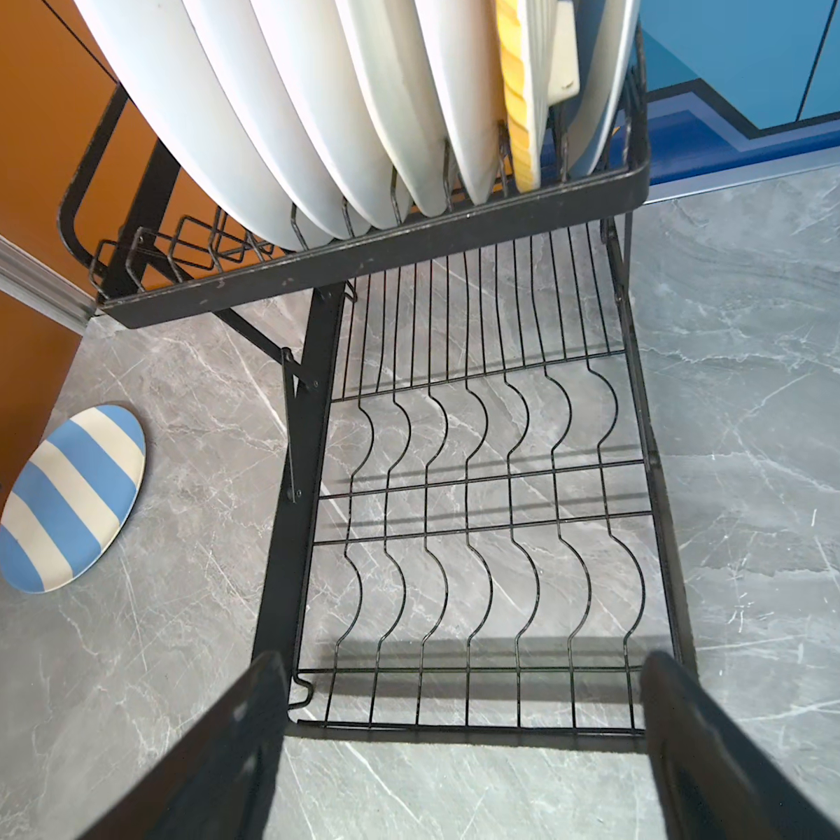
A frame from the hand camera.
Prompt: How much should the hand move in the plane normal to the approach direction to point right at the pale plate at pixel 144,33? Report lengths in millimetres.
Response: 99 millimetres to the left and 120 millimetres up

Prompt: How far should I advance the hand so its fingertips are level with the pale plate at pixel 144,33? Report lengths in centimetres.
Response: ~11.4 centimetres

